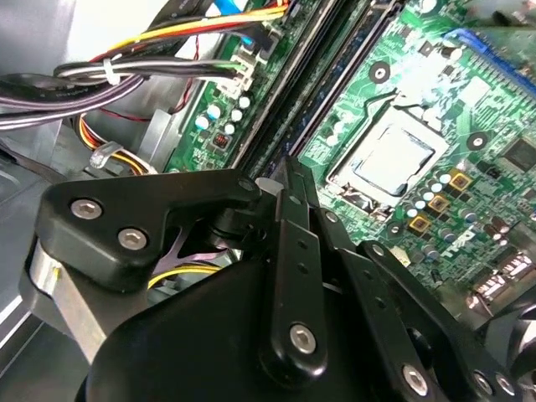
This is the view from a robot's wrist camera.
narrower than 10 cm, the silver processor chip at (397, 150)?
(A) No
(B) Yes
(B)
Estimate the distance from the camera to the silver processor chip at (397, 150).
(A) 66.1 cm
(B) 19.9 cm
(C) 36.3 cm
(B)
